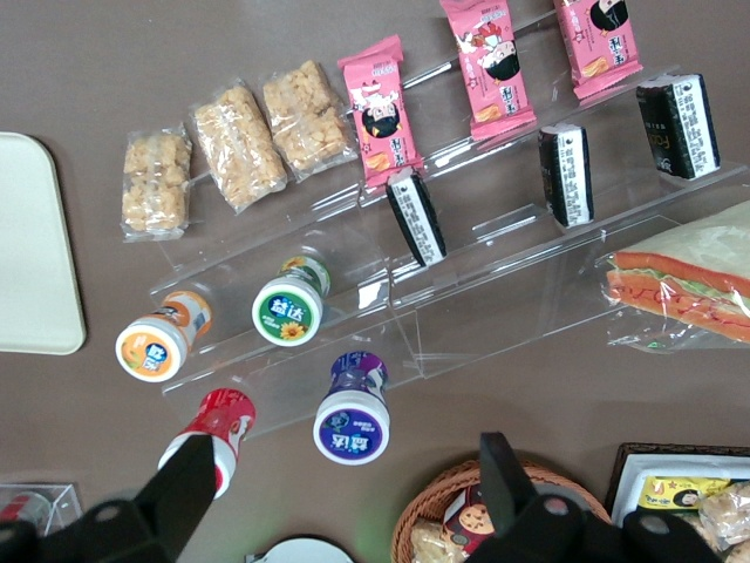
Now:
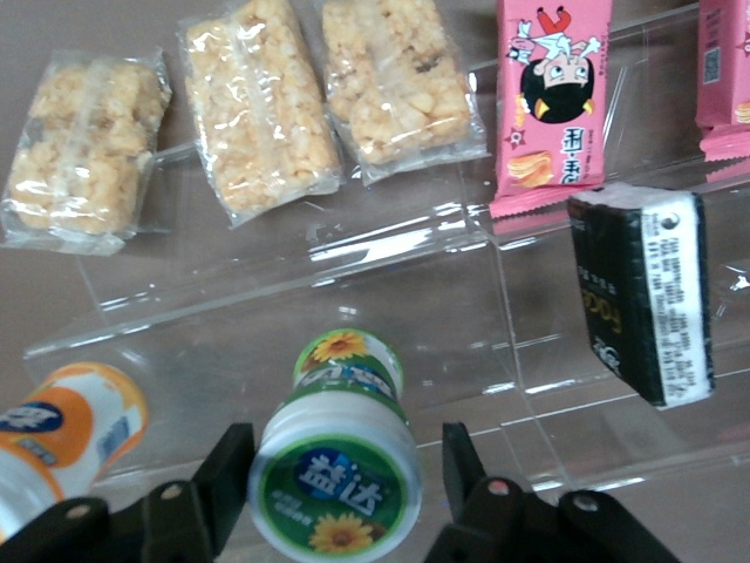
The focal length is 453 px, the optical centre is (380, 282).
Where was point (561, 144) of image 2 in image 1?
[390, 147]
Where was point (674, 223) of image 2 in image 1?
[405, 189]
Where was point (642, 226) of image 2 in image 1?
[393, 192]
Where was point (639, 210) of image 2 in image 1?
[390, 185]
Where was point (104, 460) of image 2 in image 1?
[197, 330]
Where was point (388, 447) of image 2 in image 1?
[301, 293]
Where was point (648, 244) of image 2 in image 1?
[398, 198]
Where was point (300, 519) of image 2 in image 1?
[274, 326]
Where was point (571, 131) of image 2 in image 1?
[393, 140]
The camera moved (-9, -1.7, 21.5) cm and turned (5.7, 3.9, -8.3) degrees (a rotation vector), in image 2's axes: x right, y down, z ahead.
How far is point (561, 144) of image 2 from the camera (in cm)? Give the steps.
In image 1: (390, 147)
Lens distortion: small
With the camera's turn undone = (390, 147) rotated by (-5.7, -3.9, 8.3) degrees = (375, 195)
Shift in x = 375 − 561 = -186 px
Pixels from centre = 375 − 380 = -5 px
Depth = (focal length × move right − pixels from centre × move ahead) / shift = (453 × (-9) − (-5) × 21.5) / (-186) = (-4077 − (-107.5)) / (-186) = -3969.5 / (-186) = 21.3 cm
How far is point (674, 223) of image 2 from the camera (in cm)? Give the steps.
In image 1: (405, 189)
Lens distortion: small
With the camera's turn undone = (405, 189) rotated by (-5.7, -3.9, 8.3) degrees = (384, 237)
Shift in x = 384 − 674 = -290 px
Pixels from centre = 384 − 380 = 4 px
Depth = (focal length × move right − pixels from centre × move ahead) / shift = (453 × (-9) − 4 × 21.5) / (-290) = (-4077 − 86) / (-290) = -4163 / (-290) = 14.4 cm
